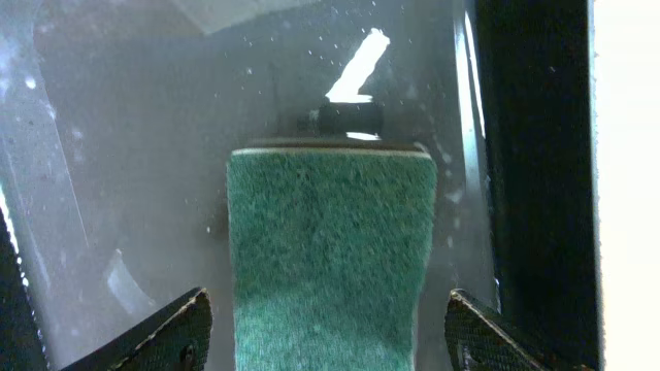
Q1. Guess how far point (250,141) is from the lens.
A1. 11.6 centimetres

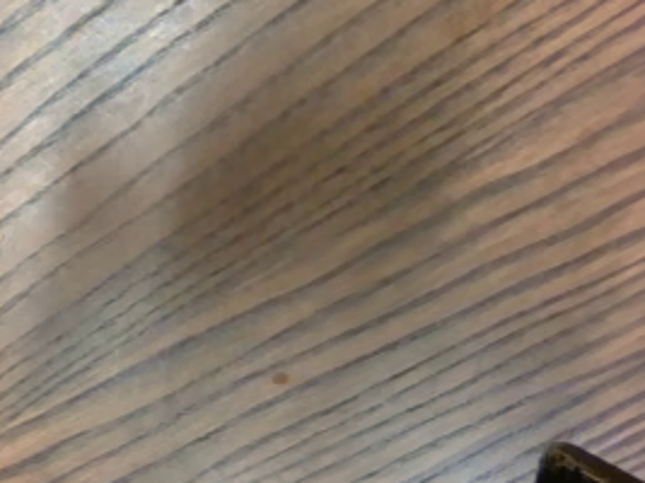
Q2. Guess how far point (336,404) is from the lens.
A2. 22.7 centimetres

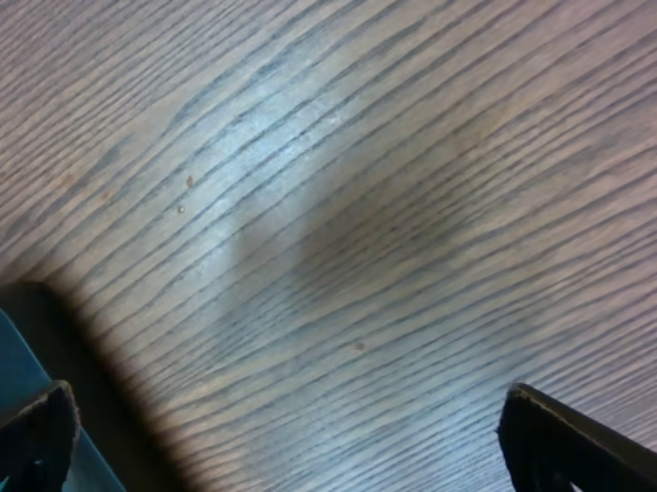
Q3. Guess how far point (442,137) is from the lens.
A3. 20.3 centimetres

